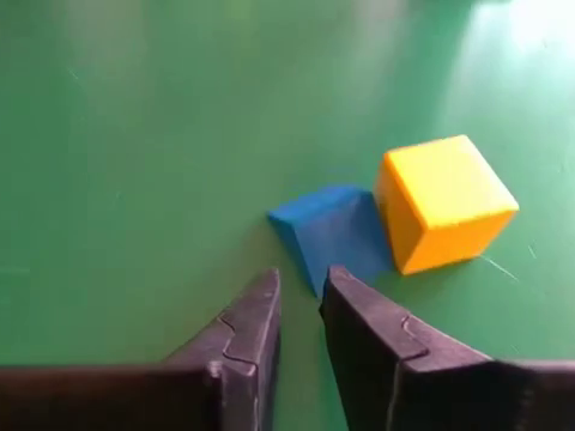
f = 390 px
Question: distance from camera to the yellow cube?
Answer: 11.0 centimeters

Question: Is the blue wedge block less than 1 centimeter away from the gripper tips or not? Write 1 for yes and 0 for no.
Answer: 0

Question: left/right distance from the fingertips to the yellow cube
Answer: 3.8 centimeters to the right

Question: Figure out if the end effector must move up or down in its own image frame to point at the yellow cube.
Answer: up

